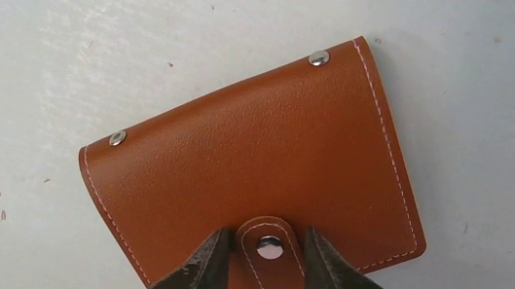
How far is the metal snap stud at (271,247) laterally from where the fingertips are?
Right by 0.2cm.
